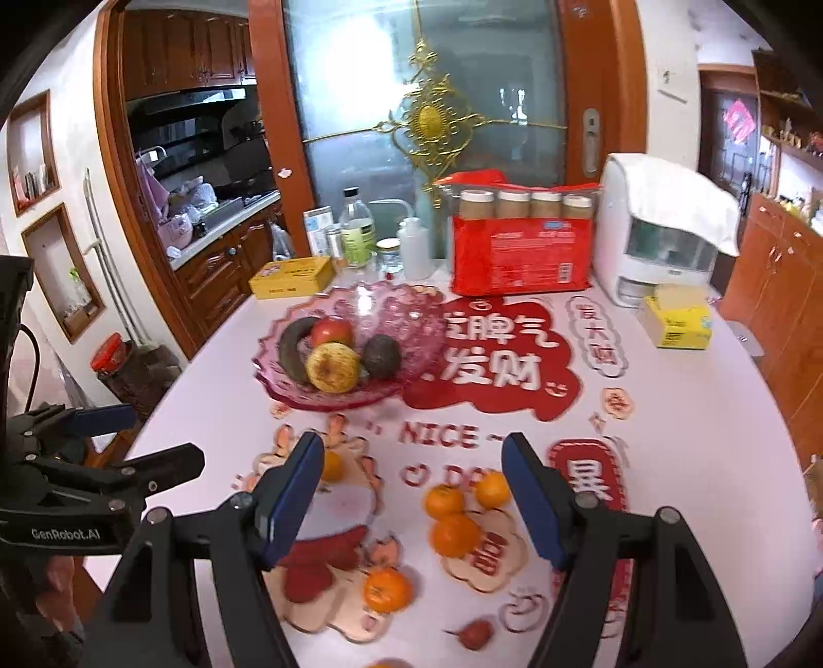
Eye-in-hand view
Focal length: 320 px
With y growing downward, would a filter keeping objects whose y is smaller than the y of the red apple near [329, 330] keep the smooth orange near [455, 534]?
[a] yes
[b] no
b
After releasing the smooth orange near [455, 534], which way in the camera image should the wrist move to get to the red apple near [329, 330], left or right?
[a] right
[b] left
b
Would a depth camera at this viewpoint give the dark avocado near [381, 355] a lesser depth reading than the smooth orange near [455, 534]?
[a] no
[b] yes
a
